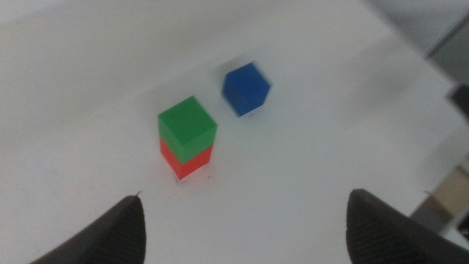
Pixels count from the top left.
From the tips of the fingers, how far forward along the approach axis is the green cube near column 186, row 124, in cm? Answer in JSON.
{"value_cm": 24.9}
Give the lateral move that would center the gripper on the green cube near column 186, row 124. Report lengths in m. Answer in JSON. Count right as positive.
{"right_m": -0.058}
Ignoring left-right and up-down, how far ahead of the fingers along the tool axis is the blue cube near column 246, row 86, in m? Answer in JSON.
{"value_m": 0.367}
